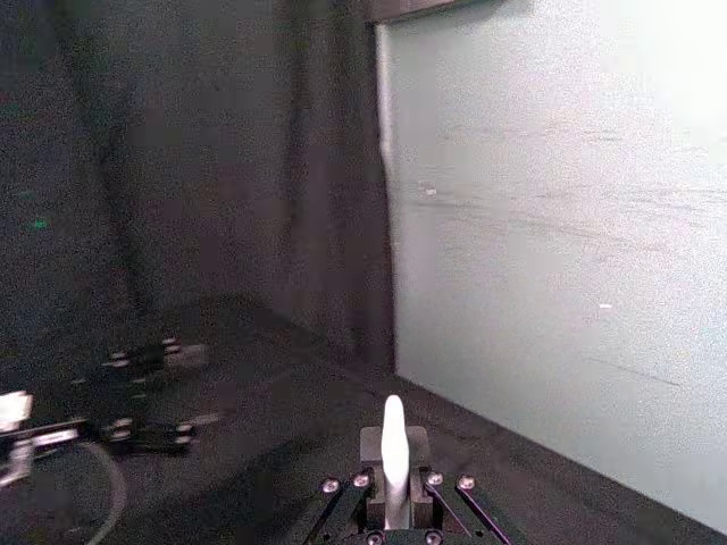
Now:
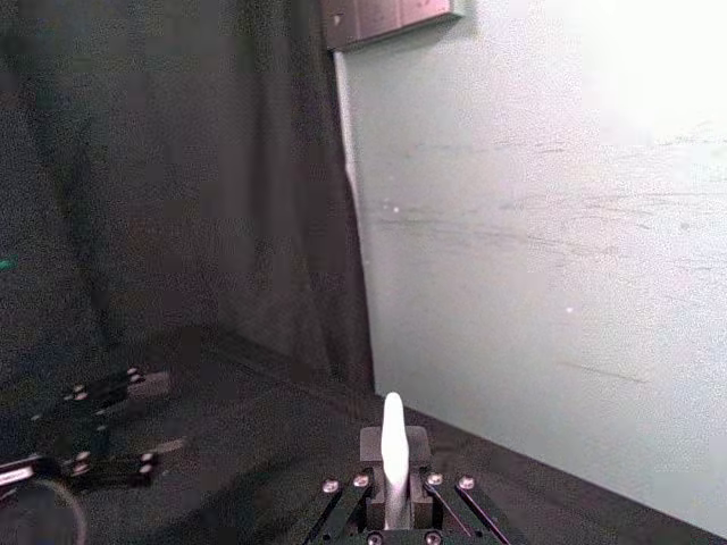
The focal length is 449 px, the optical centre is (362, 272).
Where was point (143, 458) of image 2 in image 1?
[180, 428]
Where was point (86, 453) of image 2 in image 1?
[127, 420]
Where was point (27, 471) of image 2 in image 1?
[72, 433]
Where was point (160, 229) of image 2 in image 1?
[194, 199]
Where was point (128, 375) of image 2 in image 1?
[165, 345]
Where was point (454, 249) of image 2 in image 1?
[489, 235]
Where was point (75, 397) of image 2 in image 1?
[114, 364]
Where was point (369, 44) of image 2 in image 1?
[415, 18]
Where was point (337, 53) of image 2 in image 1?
[380, 26]
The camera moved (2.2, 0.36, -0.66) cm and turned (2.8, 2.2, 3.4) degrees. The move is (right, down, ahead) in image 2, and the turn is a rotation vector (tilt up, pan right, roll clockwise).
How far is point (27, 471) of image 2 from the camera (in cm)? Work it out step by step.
In image 1: (72, 433)
Lens distortion: small
Without the rotation = (72, 433) rotated by (-2.8, -2.2, -3.4) degrees = (52, 481)
Disparity in x = 52 - 27 = 25 px
Pixels from centre = 52 - 362 = -310 px
Depth = (focal length × move right - pixels from centre × move ahead) / disparity = (449 × 2.2 - (-310) × (-0.66)) / 25 = (987.8 - 204.6) / 25 = 783.2 / 25 = 31.3 cm
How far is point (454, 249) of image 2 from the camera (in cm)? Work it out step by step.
In image 1: (489, 235)
Lens distortion: small
Without the rotation = (489, 235) rotated by (-2.8, -2.2, -3.4) degrees = (468, 250)
Disparity in x = 468 - 454 = 14 px
Pixels from centre = 468 - 362 = 106 px
Depth = (focal length × move right - pixels from centre × move ahead) / disparity = (449 × 2.2 - 106 × (-0.66)) / 14 = (987.8 - (-69.96)) / 14 = 1057.76 / 14 = 75.6 cm
